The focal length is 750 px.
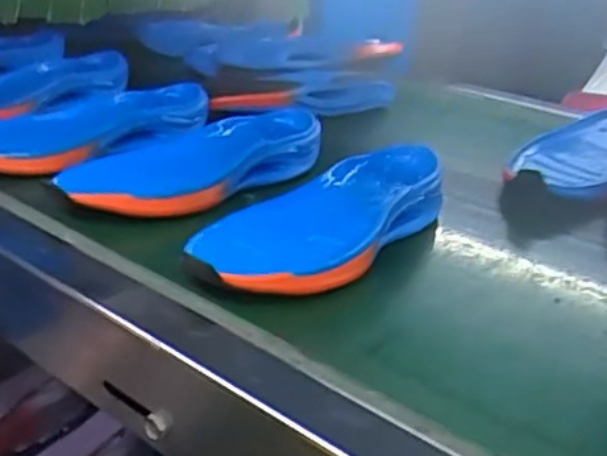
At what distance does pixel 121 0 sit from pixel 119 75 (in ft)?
0.571

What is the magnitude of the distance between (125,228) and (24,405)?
0.475m

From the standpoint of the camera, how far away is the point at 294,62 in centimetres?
87.8

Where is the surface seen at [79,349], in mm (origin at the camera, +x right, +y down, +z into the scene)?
(-141, 77, 476)

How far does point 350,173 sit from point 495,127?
0.327m

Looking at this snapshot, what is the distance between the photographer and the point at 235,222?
529 mm

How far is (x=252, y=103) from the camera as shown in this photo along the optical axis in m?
0.764

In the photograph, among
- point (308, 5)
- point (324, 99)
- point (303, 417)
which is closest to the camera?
point (303, 417)

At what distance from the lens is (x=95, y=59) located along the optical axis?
855 millimetres

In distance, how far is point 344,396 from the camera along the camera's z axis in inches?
15.02

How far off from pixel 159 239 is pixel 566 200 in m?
0.333

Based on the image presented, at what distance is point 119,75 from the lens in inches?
33.95

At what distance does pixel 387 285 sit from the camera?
0.519m

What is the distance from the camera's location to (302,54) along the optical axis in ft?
2.871

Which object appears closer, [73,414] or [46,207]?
[46,207]

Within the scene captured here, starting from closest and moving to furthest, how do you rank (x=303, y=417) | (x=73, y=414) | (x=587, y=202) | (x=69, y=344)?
(x=303, y=417)
(x=69, y=344)
(x=587, y=202)
(x=73, y=414)

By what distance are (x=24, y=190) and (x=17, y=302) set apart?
119 mm

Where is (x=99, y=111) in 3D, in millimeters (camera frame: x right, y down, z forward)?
(-195, -111, 720)

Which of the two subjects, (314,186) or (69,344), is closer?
(69,344)

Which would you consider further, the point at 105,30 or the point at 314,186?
the point at 105,30

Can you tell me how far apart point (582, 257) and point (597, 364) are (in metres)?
0.176

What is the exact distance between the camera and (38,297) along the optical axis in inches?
19.33

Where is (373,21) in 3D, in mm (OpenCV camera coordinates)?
(118, -348, 1265)
